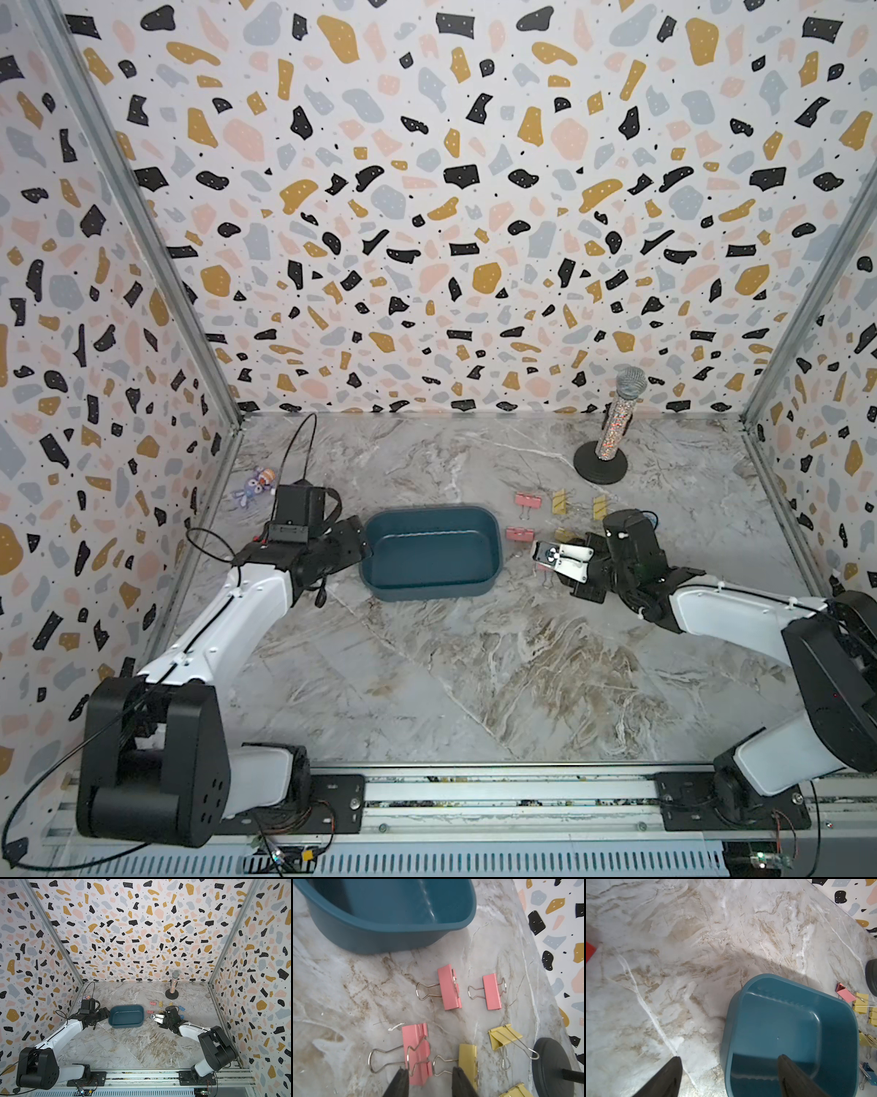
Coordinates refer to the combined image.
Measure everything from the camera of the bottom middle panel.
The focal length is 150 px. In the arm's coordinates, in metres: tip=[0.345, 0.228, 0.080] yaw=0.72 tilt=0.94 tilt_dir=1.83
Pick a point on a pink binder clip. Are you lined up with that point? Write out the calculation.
Pink binder clip: pixel (416, 1054)
Spot straight below the gripper: (396, 1065)
Offset right in the picture: about 0.014 m
Offset up in the picture: about 0.010 m
Picture right, in the arm's axes = (cos(yaw), sin(yaw)) = (cos(0.72), sin(0.72)) = (0.752, 0.659)
Picture up, in the arm's axes = (-sin(yaw), cos(yaw)) = (-0.659, 0.752)
Move = offset right * picture right + offset up * picture up = 0.014 * (0.752, 0.659) + 0.010 * (-0.659, 0.752) = (0.004, 0.017) m
New position = tip + move = (0.345, 0.228) + (0.004, 0.017) = (0.349, 0.245) m
Distance to move = sqrt(0.004^2 + 0.017^2) = 0.017 m
Lined up (within 0.02 m)? 0.017 < 0.02, so yes
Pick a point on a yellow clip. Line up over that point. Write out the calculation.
Yellow clip: pixel (467, 1058)
Spot straight below the gripper: (396, 1065)
Offset right in the picture: about 0.081 m
Offset up in the picture: about 0.005 m
Picture right, in the arm's axes = (cos(yaw), sin(yaw)) = (cos(0.72), sin(0.72)) = (0.752, 0.659)
Picture up, in the arm's axes = (-sin(yaw), cos(yaw)) = (-0.659, 0.752)
Move = offset right * picture right + offset up * picture up = 0.081 * (0.752, 0.659) + 0.005 * (-0.659, 0.752) = (0.058, 0.057) m
New position = tip + move = (0.345, 0.228) + (0.058, 0.057) = (0.403, 0.285) m
Distance to move = sqrt(0.058^2 + 0.057^2) = 0.081 m
Lined up before moving (within 0.02 m)? 0.081 >= 0.02, so no
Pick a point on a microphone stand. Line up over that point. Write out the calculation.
Microphone stand: pixel (552, 1077)
Spot straight below the gripper: (396, 1065)
Offset right in the picture: about 0.260 m
Offset up in the picture: about -0.027 m
Picture right, in the arm's axes = (cos(yaw), sin(yaw)) = (cos(0.72), sin(0.72)) = (0.752, 0.659)
Picture up, in the arm's axes = (-sin(yaw), cos(yaw)) = (-0.659, 0.752)
Move = offset right * picture right + offset up * picture up = 0.260 * (0.752, 0.659) + (-0.027) * (-0.659, 0.752) = (0.213, 0.151) m
New position = tip + move = (0.345, 0.228) + (0.213, 0.151) = (0.558, 0.379) m
Distance to move = sqrt(0.213^2 + 0.151^2) = 0.261 m
Lined up before moving (within 0.02 m)? 0.261 >= 0.02, so no
